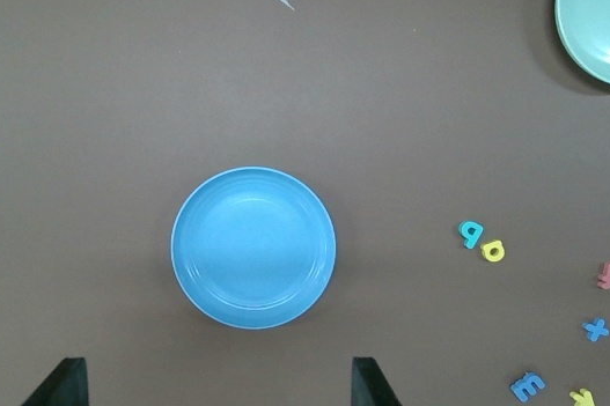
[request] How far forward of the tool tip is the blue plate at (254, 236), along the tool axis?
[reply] 15 inches.
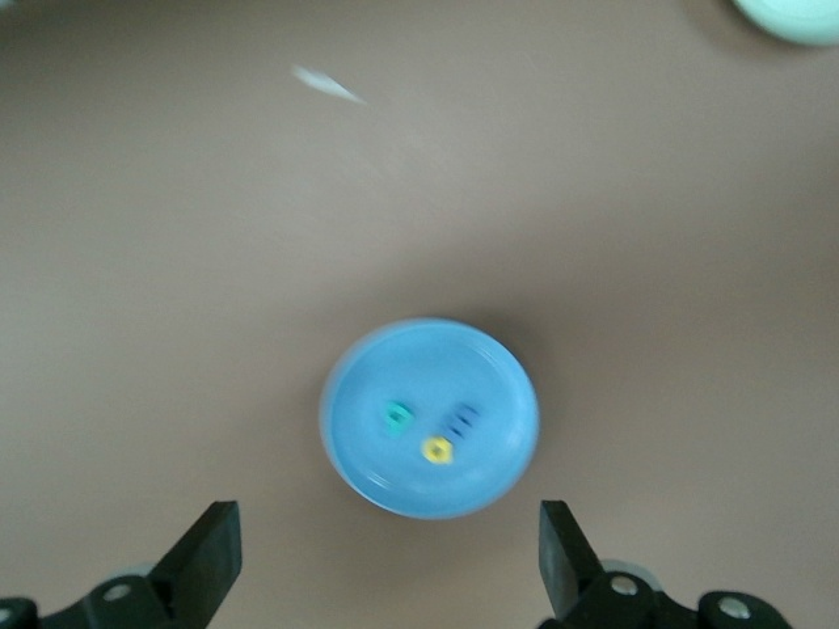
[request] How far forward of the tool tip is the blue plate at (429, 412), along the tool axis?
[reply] 13 inches.
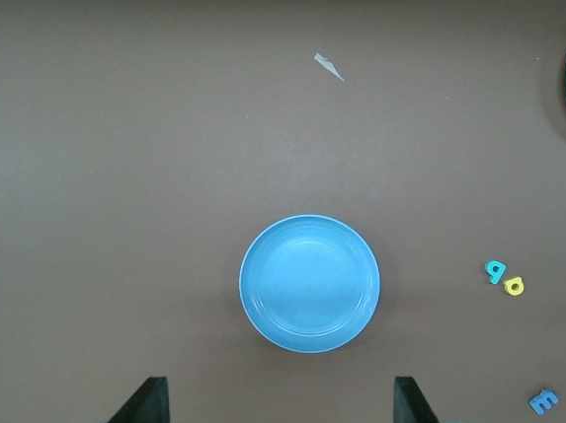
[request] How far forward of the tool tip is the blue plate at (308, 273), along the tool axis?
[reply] 15 inches.
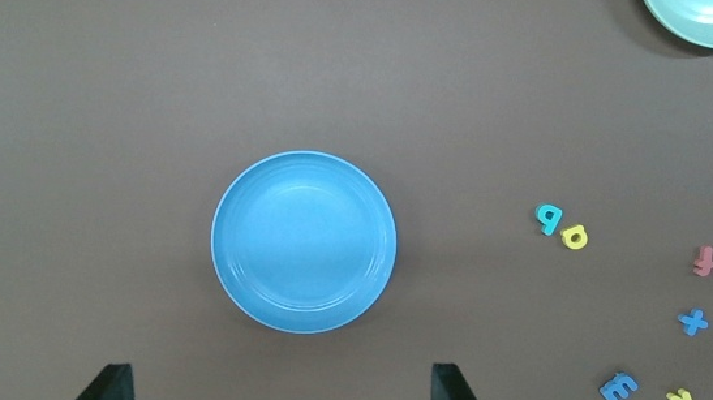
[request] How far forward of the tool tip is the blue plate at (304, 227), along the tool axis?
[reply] 15 inches.
